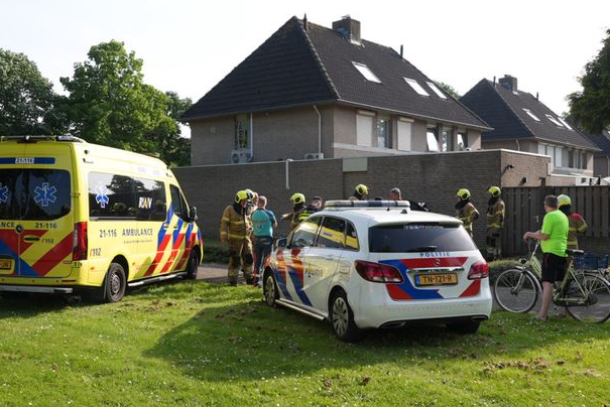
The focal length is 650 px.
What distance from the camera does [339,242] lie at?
27.8 feet

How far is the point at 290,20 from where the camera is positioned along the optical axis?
32412 millimetres

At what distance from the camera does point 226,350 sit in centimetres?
759

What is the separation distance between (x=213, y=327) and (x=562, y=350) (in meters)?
4.42

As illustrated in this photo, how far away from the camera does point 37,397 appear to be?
564cm

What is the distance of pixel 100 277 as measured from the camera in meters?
10.5

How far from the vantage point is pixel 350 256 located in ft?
26.2

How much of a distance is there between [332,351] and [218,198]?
18.9 m

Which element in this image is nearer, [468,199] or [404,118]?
[468,199]

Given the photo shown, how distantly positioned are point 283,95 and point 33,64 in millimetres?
34433

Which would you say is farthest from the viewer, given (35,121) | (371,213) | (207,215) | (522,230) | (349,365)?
(35,121)

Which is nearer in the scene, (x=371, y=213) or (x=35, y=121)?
(x=371, y=213)

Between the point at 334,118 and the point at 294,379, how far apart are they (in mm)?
21306

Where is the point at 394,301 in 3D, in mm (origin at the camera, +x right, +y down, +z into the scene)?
(1032, 1131, 7522)

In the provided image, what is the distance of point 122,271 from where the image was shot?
11.3 metres

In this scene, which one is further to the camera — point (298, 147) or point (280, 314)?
point (298, 147)

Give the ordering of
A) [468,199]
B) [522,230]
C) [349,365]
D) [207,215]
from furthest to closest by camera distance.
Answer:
[207,215]
[522,230]
[468,199]
[349,365]

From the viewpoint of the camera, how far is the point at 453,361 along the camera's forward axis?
7093mm

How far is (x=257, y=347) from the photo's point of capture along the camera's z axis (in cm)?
778

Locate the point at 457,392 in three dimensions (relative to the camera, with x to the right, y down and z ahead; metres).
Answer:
(1.38, 1.72, 5.93)

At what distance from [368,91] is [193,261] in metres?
16.9

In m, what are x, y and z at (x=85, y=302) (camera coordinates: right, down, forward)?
(-3.72, 1.68, 11.04)

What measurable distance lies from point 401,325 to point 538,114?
140 feet
